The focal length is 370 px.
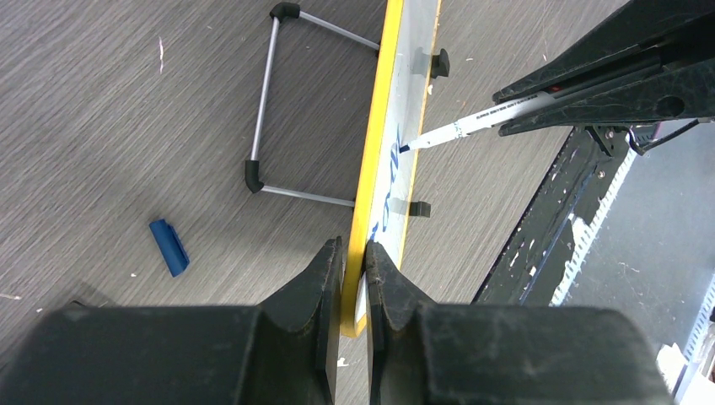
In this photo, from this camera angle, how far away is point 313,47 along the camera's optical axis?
1.021 ft

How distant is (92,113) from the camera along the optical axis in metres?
0.24

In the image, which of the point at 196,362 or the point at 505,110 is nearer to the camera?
the point at 196,362

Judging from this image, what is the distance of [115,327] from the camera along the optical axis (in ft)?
0.11

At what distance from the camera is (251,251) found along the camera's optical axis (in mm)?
295

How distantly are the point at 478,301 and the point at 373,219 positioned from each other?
31.5 cm

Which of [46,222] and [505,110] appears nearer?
[505,110]

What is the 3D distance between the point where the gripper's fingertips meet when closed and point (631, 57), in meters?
0.15

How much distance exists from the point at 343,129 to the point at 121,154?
0.17 m

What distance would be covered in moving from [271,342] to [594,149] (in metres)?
0.57

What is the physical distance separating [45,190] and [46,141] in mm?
32

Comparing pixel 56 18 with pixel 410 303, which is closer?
pixel 410 303

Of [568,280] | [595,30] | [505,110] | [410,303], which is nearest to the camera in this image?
[410,303]

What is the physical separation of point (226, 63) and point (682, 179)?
726 millimetres

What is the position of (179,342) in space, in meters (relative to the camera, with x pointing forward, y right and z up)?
(0.032, -0.016, -0.012)

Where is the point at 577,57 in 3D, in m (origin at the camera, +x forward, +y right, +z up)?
(0.154, 0.095, 0.063)

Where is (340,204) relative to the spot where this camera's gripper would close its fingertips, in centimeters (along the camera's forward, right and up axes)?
(17.8, -1.3, 1.8)

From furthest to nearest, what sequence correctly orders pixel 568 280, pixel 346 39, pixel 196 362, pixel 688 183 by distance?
pixel 688 183, pixel 568 280, pixel 346 39, pixel 196 362

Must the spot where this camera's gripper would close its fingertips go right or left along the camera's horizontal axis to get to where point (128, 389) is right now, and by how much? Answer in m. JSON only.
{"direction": "left", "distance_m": 0.017}

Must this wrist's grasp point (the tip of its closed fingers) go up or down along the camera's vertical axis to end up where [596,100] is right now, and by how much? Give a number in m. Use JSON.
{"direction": "up", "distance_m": 0.062}

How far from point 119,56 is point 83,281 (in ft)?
0.51

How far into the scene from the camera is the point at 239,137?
0.943 feet

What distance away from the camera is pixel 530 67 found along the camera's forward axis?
1.424 feet

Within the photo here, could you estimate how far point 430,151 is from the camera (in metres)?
0.37

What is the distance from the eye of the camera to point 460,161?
0.39 metres

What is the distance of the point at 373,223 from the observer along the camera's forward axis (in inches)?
5.52

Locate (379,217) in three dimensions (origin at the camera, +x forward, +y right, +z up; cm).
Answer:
(15.2, 0.9, -0.5)
